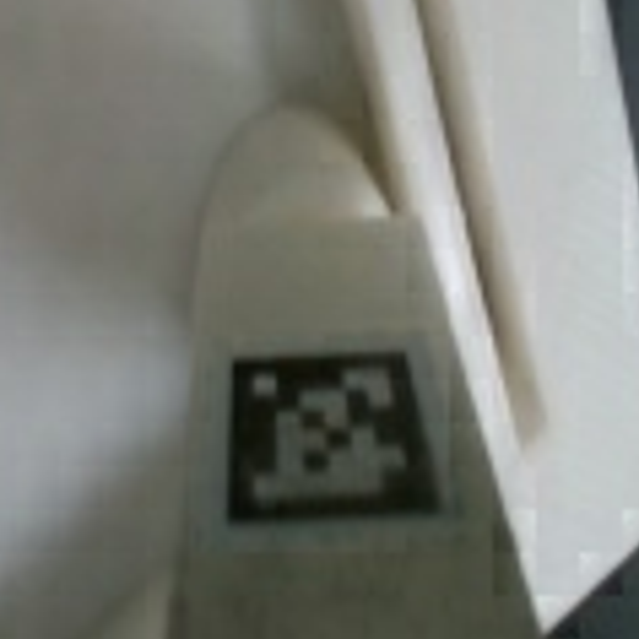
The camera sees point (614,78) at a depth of 127 mm.
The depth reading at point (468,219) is 129 mm.
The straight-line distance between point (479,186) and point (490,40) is 12 mm.
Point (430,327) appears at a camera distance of 94 mm.
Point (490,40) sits 123 mm from the camera.
